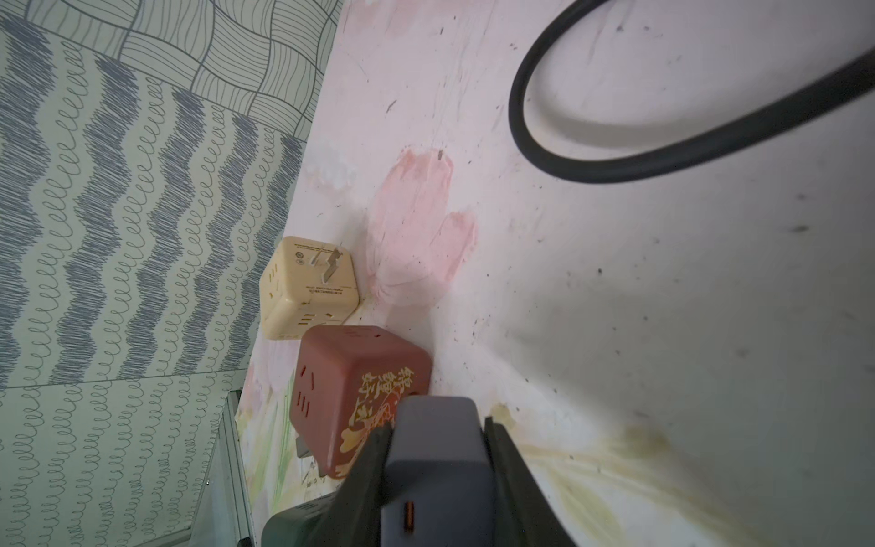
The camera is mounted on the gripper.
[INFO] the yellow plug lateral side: left
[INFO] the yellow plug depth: 21.7 centimetres
